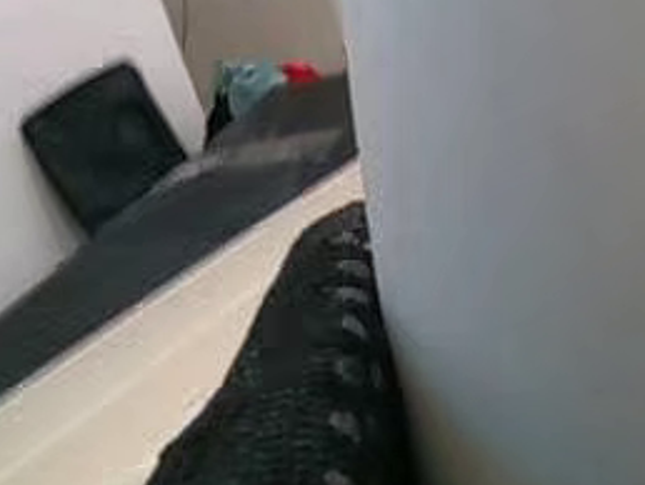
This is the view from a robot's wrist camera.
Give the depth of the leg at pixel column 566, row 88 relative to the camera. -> 5.8 cm
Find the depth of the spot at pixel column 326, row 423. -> 6.5 cm
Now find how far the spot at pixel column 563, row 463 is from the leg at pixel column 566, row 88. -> 2.4 cm
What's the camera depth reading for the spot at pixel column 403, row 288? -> 6.9 cm
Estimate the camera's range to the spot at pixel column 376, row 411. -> 6.8 cm
